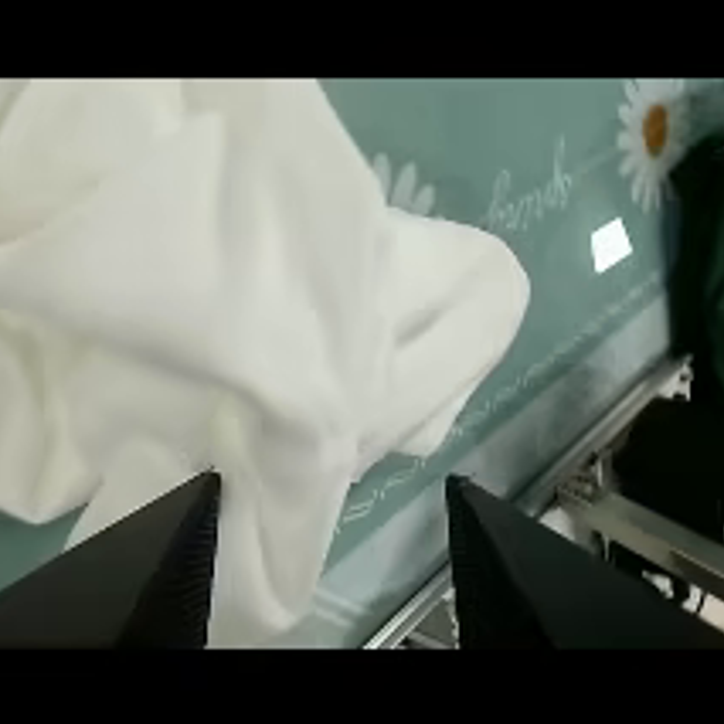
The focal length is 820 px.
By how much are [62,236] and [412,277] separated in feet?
0.612

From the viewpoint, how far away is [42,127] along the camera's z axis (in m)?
0.281

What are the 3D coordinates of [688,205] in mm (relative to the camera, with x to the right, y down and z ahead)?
(257, -123, 652)

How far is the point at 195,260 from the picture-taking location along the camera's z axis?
12.96 inches

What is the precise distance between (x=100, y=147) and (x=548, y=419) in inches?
13.75

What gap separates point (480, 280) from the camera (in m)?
0.457

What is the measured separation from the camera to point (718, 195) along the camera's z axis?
2.143ft

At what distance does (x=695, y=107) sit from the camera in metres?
0.640

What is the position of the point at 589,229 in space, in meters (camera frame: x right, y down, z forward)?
(0.151, -0.088, 0.547)

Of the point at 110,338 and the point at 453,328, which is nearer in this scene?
the point at 110,338

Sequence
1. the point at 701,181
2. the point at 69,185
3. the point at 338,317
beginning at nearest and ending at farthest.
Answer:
the point at 69,185 < the point at 338,317 < the point at 701,181

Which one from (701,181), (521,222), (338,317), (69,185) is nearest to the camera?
(69,185)

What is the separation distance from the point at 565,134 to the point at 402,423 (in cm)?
22.0

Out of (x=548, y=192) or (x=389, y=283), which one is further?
(x=548, y=192)

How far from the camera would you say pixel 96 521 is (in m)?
0.306

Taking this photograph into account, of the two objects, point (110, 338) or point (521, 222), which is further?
point (521, 222)

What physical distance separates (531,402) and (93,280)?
0.311 m

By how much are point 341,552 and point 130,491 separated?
0.431 ft

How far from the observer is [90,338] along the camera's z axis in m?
0.300

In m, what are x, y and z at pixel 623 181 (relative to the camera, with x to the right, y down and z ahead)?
(0.182, -0.125, 0.573)

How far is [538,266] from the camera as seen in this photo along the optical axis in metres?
0.508

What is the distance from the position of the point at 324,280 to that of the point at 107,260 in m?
0.109

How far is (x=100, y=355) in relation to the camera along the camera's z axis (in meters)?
0.303
